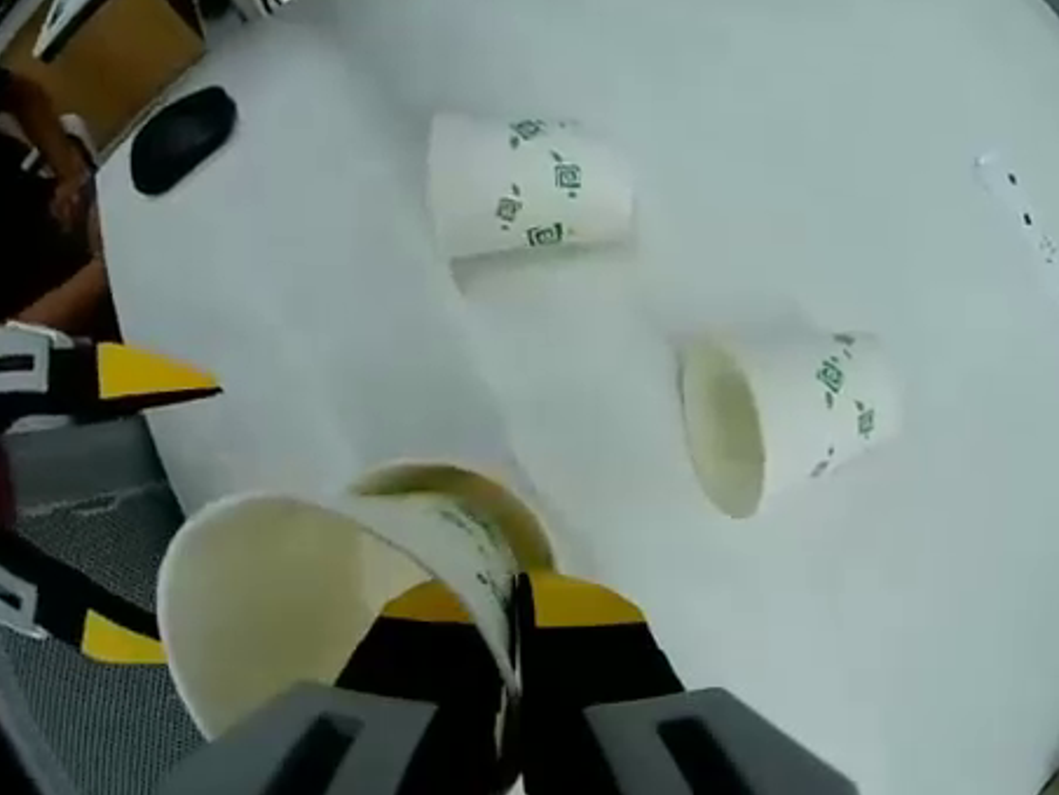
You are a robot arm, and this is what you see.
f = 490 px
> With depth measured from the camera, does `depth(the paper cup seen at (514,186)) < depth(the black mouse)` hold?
Yes
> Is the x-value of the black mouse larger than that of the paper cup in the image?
No
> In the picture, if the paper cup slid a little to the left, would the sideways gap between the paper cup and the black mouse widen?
No
